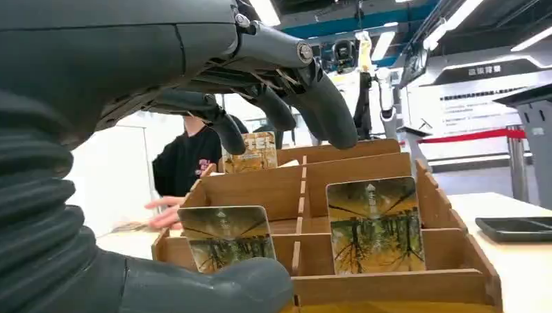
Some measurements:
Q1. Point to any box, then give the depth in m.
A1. <402, 286>, 0.138 m

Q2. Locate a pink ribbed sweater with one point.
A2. I don't see any pink ribbed sweater in this image.

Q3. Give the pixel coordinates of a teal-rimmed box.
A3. The camera can't see the teal-rimmed box from here.

